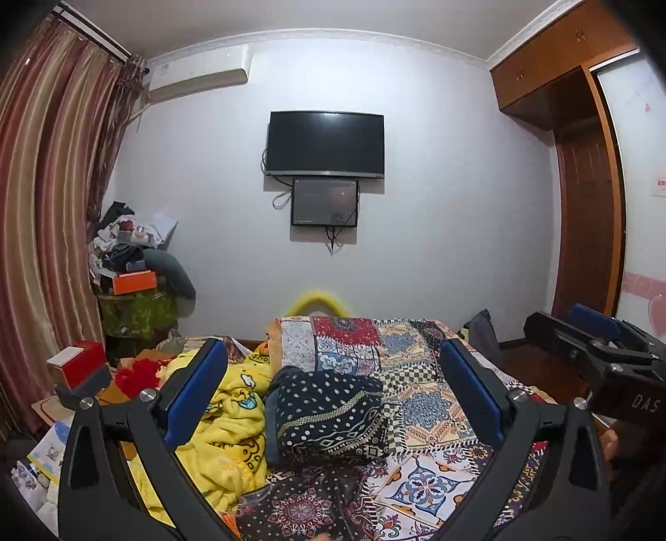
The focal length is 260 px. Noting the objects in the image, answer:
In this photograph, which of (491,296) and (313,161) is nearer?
(313,161)

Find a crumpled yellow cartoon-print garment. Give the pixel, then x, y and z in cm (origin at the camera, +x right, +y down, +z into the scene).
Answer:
(225,429), at (-20.5, 30.5, 38.2)

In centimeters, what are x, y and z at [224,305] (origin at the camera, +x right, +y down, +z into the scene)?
(-73.3, 24.7, 158.8)

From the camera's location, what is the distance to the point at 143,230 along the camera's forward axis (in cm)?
125.5

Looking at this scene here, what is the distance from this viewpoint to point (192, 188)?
1461 millimetres

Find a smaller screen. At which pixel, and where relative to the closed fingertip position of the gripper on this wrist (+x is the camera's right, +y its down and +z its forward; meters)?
(325,203), offset (-0.047, -0.416, 1.322)

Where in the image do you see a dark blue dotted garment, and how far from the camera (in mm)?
(329, 414), 421 mm

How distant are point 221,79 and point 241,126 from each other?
444mm

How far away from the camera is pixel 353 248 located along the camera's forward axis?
1.583 meters

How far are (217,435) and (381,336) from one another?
0.642 meters

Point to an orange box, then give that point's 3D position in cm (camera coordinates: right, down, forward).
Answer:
[133, 283], at (-107.2, 8.0, 105.8)

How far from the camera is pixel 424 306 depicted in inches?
65.87

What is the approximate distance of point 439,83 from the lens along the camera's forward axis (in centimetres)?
142.7

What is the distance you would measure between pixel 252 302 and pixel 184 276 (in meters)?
0.482

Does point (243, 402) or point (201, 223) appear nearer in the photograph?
point (243, 402)

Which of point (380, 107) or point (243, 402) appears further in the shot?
point (380, 107)

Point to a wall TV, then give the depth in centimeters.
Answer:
(325, 144), 140.4 centimeters

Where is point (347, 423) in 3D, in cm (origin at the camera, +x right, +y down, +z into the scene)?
(2.7, 28.8, 41.3)

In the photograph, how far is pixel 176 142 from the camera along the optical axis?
1.399 m

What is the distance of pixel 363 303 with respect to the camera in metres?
1.643

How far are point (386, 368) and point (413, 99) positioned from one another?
1.715 meters

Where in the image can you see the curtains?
(50,229)

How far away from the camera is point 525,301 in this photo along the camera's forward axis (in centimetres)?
173.4
